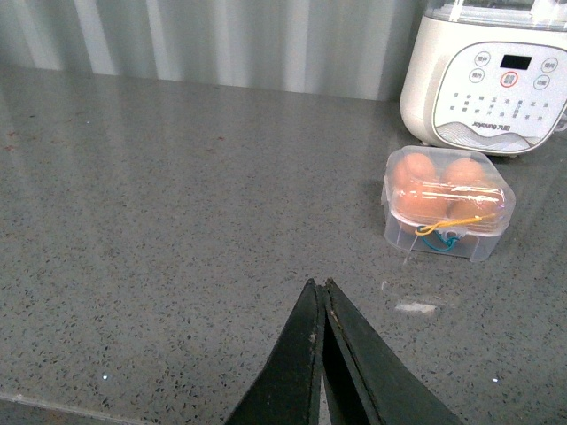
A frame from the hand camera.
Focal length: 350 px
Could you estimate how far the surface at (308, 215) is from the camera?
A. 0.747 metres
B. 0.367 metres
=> B
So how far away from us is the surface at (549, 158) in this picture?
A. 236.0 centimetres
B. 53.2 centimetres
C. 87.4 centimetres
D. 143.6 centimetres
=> B
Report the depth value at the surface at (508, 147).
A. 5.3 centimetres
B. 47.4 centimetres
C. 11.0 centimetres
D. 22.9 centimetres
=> B
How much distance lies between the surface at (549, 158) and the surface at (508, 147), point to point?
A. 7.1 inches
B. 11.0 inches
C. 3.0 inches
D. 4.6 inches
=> D
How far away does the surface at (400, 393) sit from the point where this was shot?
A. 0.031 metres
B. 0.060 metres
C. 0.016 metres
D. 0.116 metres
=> B
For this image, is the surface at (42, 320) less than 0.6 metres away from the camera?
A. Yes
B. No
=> A
